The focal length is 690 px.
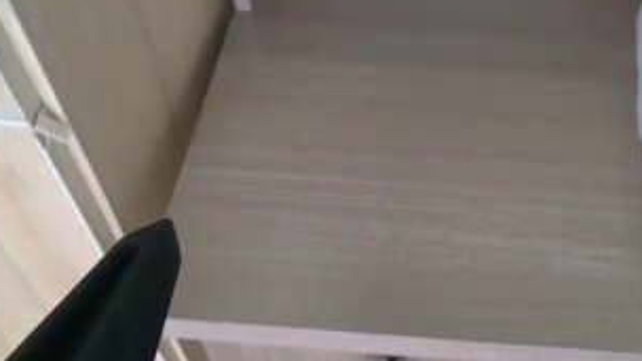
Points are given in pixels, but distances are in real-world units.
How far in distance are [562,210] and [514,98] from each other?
0.119 metres

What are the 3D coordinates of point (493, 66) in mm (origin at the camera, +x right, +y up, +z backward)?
(144, 95, -596)

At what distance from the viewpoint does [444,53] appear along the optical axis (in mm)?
609

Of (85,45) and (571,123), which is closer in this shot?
(85,45)

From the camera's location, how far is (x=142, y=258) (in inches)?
4.58

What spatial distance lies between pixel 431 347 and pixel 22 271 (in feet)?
1.092

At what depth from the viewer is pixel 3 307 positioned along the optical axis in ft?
2.056

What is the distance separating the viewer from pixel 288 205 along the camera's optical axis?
0.504 metres

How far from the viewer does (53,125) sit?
433 mm

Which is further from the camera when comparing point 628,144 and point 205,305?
point 628,144

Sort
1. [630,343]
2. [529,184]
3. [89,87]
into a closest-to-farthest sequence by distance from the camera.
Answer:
[630,343] → [89,87] → [529,184]

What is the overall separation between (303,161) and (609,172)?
8.99 inches

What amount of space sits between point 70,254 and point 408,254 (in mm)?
248

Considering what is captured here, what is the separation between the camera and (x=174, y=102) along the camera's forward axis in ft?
1.901

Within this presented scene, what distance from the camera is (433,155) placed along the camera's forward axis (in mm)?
531

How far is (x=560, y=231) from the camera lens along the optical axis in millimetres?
478

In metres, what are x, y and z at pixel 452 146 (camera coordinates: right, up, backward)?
(0.100, 0.025, -0.536)

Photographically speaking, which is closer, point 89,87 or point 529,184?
point 89,87

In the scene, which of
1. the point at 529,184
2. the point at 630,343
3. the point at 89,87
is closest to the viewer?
the point at 630,343

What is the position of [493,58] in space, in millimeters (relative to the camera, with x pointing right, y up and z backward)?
(146, 103, -603)

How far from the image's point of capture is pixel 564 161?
521 mm

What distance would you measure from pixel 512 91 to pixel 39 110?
0.352 metres

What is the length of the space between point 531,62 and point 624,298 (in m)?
0.237
